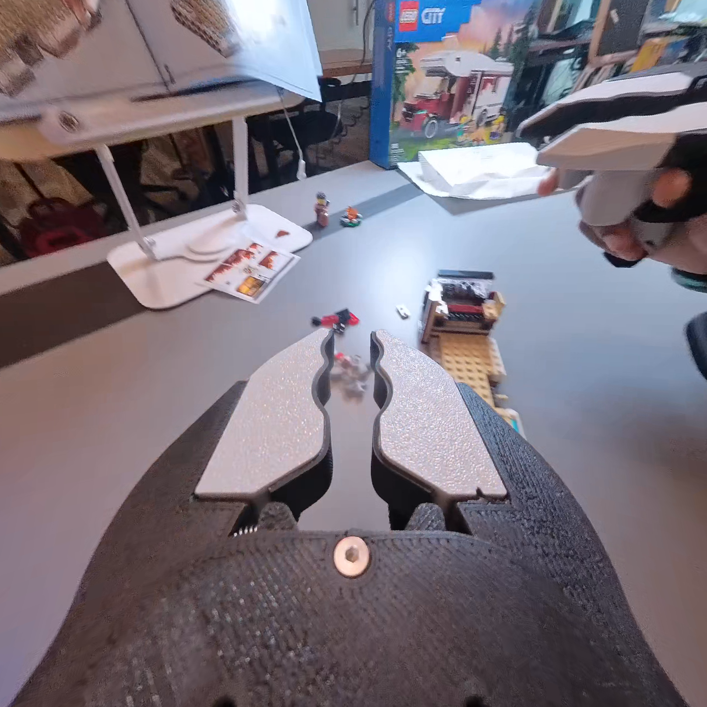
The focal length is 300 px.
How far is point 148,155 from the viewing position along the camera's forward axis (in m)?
2.805

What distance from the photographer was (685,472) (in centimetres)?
20.7

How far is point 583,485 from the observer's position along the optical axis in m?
0.201

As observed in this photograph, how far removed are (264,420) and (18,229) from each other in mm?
2087

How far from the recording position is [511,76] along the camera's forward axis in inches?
21.41

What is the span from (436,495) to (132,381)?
28.4cm

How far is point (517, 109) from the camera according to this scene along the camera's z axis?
9.944 feet

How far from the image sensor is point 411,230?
43.1 cm

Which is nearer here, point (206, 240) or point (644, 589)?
point (644, 589)

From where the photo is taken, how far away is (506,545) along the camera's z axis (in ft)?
0.180

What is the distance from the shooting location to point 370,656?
0.131 feet

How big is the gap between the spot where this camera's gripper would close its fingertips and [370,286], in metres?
0.212

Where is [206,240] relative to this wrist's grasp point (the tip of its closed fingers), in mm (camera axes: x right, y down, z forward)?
(-193, -140, 247)

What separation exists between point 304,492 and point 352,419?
164 mm

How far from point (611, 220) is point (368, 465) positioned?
0.224 meters

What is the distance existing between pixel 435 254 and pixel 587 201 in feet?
0.706

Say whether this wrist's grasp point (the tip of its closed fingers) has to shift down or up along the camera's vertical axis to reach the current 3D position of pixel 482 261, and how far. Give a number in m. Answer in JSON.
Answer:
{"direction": "up", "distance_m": 0.107}

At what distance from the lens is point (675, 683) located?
142mm

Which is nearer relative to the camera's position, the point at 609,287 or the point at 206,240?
the point at 609,287

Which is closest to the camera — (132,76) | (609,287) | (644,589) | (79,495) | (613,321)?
(644,589)

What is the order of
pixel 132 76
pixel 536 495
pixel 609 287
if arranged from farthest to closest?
1. pixel 609 287
2. pixel 132 76
3. pixel 536 495

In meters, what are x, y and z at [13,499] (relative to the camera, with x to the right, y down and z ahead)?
(-0.223, 0.096, 0.195)

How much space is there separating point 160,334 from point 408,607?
32.5 cm

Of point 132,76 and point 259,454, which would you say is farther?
point 132,76

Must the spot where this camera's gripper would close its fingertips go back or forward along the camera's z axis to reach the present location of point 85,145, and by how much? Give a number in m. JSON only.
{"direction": "forward", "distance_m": 0.084}

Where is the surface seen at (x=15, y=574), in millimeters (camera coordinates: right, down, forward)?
(-192, 126, 169)

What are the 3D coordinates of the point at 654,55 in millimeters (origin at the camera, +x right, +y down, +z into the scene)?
(761, -755, 751)
